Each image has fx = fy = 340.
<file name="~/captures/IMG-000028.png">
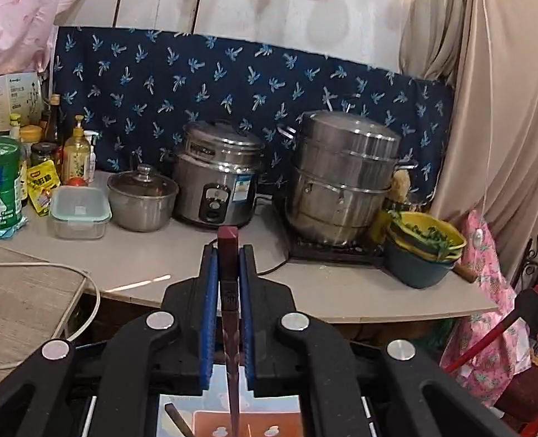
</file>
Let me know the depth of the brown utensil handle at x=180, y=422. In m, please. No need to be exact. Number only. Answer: 0.25
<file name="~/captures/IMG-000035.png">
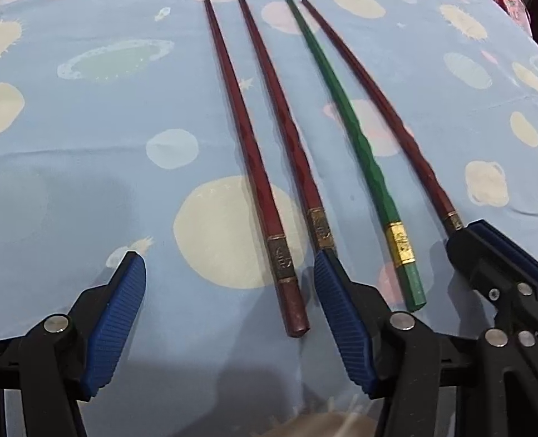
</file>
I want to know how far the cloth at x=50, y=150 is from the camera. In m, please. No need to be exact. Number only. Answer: 0.14
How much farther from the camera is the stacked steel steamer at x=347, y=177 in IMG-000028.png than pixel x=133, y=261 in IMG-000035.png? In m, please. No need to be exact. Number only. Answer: 0.70
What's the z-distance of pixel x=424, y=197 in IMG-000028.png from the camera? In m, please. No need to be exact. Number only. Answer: 1.16
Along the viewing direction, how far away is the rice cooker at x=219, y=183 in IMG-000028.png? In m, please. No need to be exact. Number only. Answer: 0.86
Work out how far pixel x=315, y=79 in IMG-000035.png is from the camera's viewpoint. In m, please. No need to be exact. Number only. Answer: 0.19
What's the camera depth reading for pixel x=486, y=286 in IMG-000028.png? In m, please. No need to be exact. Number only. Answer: 0.94
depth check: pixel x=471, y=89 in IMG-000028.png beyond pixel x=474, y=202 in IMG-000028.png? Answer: no
